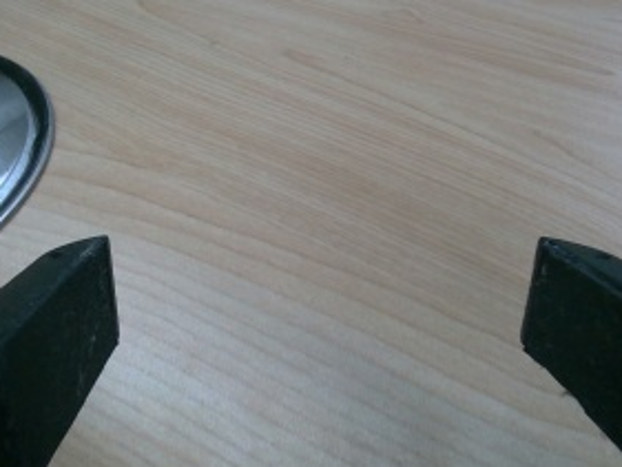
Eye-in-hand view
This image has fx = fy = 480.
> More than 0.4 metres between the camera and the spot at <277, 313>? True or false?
False.
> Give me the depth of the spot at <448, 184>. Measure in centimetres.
That's 18.7 centimetres.
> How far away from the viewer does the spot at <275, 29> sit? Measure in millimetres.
Around 239 millimetres.
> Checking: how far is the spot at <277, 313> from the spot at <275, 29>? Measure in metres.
The distance is about 0.154 metres.
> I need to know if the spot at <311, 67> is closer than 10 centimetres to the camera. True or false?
False.
